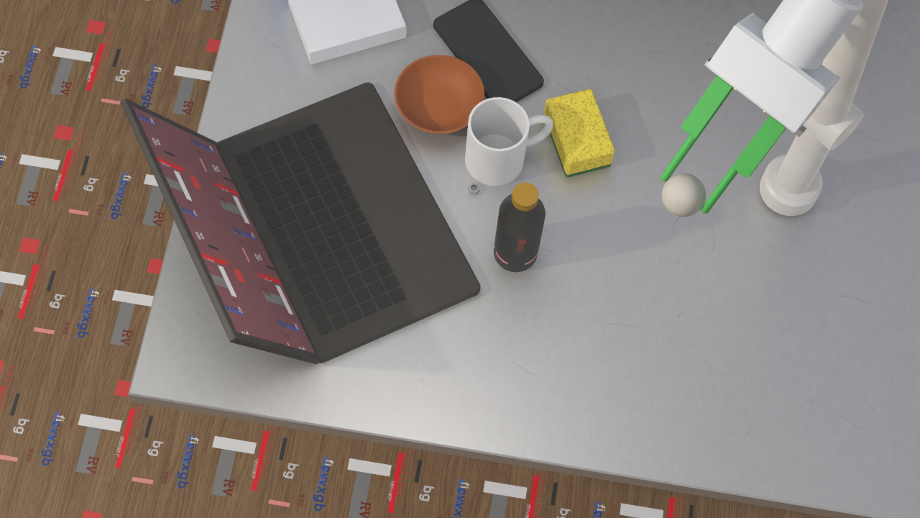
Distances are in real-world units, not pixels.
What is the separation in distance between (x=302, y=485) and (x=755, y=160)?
3.950 feet

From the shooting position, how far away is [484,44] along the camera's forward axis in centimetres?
198.5

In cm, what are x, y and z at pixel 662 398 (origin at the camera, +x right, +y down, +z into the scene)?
(23.8, 16.5, 180.6)

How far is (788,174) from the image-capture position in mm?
1855

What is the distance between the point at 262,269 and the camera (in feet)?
5.897

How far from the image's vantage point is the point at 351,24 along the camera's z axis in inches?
77.35

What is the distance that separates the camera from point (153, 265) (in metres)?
2.574

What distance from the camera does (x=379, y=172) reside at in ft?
6.232

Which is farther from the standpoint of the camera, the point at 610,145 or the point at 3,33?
the point at 3,33

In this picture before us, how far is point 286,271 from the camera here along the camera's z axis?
1840 millimetres

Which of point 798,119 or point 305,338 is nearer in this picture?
point 798,119

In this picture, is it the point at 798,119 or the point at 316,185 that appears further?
the point at 316,185

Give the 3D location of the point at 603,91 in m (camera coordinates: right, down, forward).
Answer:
(0.185, -0.216, 1.973)

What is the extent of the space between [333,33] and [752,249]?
23.44 inches

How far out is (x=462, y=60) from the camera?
1974 mm

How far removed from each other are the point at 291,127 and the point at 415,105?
0.160 meters

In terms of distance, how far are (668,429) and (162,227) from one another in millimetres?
1133
